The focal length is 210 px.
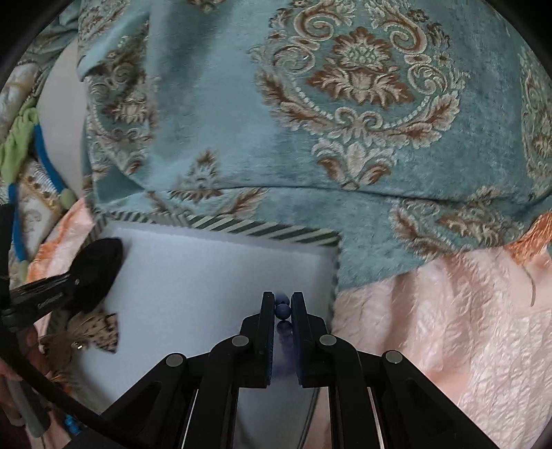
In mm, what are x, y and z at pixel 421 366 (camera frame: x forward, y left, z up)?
(116, -111, -93)

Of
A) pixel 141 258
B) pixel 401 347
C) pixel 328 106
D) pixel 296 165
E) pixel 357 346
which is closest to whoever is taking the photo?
pixel 401 347

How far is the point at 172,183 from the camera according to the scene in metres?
0.256

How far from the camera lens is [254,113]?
0.182m

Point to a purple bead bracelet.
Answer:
(283,311)

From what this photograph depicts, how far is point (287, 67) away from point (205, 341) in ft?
0.848

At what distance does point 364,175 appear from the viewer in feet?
0.614

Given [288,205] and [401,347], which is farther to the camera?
[288,205]

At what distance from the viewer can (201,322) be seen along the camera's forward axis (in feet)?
0.552

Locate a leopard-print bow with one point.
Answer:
(92,331)

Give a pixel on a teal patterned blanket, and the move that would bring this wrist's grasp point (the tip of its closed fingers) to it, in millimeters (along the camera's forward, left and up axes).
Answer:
(345, 121), offset (38, -61, 152)

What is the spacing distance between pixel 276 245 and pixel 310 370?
13.4 centimetres

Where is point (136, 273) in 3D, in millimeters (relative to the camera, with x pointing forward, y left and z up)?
(209, 166, -33)

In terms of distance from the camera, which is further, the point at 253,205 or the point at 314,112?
the point at 253,205

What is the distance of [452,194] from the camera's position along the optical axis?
167 millimetres

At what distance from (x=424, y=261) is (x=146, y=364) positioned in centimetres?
26.8

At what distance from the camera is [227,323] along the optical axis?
165 mm

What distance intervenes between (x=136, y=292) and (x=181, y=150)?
0.181m

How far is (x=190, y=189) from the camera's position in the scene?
9.64 inches

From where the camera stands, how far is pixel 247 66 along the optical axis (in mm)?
156
